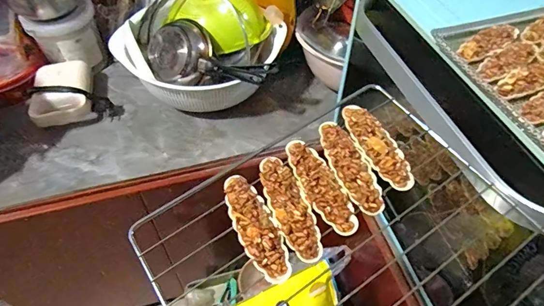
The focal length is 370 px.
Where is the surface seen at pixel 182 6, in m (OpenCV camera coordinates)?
(-0.213, -0.348, 0.887)

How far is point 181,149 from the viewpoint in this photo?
91.9 cm

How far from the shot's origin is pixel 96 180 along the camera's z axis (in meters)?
0.856

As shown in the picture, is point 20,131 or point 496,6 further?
point 20,131

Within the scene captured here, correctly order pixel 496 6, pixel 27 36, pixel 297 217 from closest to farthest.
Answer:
pixel 297 217
pixel 496 6
pixel 27 36

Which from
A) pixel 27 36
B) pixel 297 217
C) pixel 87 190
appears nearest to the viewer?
pixel 297 217

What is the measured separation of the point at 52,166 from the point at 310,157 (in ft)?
2.537

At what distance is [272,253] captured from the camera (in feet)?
1.001

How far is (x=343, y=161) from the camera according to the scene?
349 millimetres

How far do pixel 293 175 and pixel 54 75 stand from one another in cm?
94.8

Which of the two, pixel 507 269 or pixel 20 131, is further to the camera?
pixel 20 131

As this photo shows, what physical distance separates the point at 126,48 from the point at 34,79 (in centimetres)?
31.3

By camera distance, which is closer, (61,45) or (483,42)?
(483,42)

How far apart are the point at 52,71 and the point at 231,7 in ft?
1.773

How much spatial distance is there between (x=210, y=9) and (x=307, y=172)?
0.668 m

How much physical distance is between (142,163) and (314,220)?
2.153ft

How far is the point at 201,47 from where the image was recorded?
0.816 meters

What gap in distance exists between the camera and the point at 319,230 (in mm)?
320

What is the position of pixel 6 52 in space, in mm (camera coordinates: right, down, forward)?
(-695, -264, 975)

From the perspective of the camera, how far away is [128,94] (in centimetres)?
102.1

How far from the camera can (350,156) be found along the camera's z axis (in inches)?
13.78

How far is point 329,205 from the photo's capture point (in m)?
0.328

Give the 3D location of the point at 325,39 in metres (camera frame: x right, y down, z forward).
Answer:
(0.134, -0.283, 0.935)
